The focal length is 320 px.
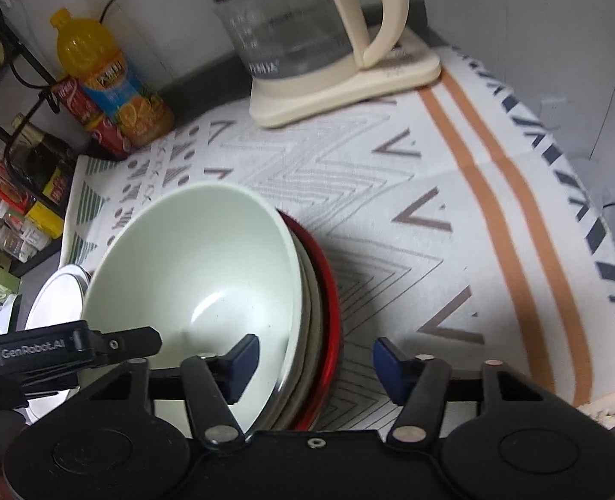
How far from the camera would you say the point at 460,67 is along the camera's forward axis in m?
0.304

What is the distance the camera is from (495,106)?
0.862 feet

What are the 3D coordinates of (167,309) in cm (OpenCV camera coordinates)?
(-9.2, 3.8, 19.4)

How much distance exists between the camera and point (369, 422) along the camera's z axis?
183mm

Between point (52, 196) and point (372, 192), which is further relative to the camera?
point (52, 196)

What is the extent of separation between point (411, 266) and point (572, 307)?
4.96 inches

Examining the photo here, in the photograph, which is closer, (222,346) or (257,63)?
(222,346)

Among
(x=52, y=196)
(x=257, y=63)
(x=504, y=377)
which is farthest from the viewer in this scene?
(x=52, y=196)

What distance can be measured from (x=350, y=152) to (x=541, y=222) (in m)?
0.181

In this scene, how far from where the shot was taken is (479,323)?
7.33 inches

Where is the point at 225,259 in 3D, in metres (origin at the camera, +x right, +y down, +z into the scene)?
(-0.049, 0.005, 0.188)

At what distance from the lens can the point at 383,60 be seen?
1.024 feet

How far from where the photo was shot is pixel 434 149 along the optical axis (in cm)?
26.3

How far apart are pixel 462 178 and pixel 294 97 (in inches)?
7.87

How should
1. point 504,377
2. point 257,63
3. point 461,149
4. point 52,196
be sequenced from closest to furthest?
point 504,377 < point 461,149 < point 257,63 < point 52,196

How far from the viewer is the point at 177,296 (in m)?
0.195

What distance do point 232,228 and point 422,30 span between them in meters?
0.438

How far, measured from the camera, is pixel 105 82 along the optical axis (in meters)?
0.342

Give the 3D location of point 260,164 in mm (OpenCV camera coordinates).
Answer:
(-50, -91, 330)

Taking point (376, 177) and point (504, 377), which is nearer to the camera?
point (504, 377)

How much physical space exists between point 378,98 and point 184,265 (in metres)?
0.265

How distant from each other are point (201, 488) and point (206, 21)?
534 mm

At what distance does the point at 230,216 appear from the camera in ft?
0.545
